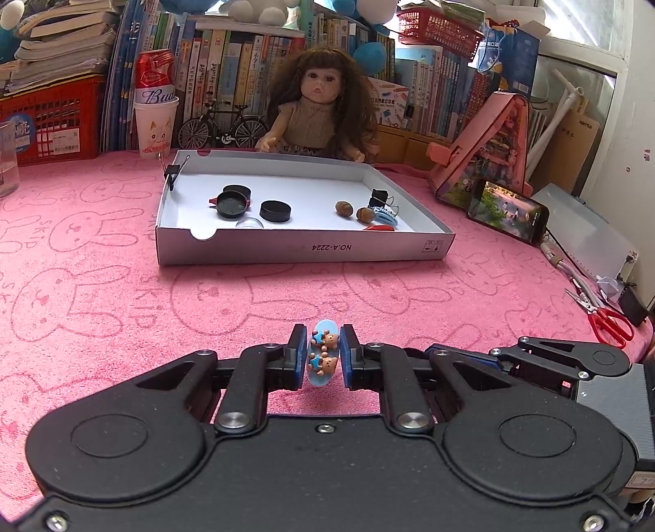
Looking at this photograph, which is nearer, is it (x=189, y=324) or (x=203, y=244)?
(x=189, y=324)

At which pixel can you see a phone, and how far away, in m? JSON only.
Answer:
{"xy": [508, 213], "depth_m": 0.479}

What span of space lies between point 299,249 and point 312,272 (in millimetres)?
22

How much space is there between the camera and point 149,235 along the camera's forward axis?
0.253 m

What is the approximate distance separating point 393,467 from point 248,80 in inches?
24.10

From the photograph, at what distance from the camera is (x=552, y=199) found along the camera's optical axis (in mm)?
587

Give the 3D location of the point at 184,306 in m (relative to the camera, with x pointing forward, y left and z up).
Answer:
(0.196, 0.099, -0.034)

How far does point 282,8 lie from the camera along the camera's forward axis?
455mm

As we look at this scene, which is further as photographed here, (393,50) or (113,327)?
(393,50)

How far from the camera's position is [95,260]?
0.206m

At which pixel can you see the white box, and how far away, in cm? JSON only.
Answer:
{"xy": [303, 250], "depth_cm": 26.1}

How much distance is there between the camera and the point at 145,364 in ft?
0.488

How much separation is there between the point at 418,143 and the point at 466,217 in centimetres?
23.9

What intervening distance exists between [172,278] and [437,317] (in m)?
0.221

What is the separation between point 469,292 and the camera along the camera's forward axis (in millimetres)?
297

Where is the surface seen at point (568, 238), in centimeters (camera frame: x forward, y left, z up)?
(50.5, -52.6, 4.1)

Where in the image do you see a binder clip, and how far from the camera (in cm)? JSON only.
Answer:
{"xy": [379, 199], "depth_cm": 39.0}

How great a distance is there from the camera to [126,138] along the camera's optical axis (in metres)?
0.432

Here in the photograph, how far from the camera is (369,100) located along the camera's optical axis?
0.468 m

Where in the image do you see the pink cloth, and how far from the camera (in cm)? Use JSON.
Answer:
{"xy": [123, 303], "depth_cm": 18.0}

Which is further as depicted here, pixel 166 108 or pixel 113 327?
pixel 166 108

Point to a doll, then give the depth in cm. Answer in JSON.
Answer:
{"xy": [317, 111], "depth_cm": 47.2}

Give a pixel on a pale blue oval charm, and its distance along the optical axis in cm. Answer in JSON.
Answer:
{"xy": [322, 353], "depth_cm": 14.7}
